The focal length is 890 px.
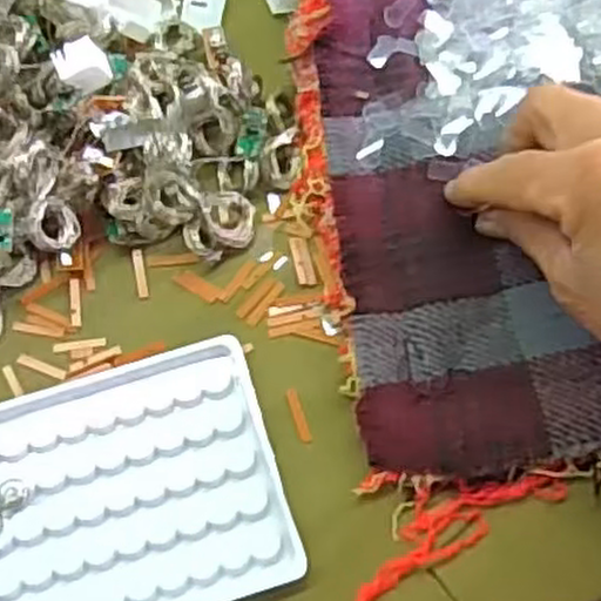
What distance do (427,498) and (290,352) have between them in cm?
7.5

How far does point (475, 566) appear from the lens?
12.94 inches

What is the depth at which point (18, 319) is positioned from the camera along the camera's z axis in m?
0.361

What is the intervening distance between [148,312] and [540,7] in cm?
21.6

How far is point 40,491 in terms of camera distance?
0.332 meters

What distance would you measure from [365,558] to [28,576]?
12.1cm

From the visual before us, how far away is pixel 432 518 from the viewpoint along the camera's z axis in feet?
1.092

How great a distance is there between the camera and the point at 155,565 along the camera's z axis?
323 millimetres

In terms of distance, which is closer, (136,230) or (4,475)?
(4,475)

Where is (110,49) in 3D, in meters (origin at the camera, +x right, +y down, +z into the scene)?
(-0.086, -0.114, 0.394)

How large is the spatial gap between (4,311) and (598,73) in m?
0.268

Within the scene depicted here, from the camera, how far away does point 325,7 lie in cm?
36.8

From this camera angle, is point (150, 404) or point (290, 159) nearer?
point (150, 404)

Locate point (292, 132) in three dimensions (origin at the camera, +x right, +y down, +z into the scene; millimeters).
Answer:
(-3, -73, 381)

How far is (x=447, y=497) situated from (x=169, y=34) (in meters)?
0.232

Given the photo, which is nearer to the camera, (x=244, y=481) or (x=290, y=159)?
(x=244, y=481)

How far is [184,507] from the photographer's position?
332 millimetres

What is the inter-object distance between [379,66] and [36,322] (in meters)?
0.181

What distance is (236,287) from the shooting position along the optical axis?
367mm

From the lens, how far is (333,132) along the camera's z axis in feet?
1.230

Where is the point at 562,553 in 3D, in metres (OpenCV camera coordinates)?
(0.093, 0.090, 0.332)
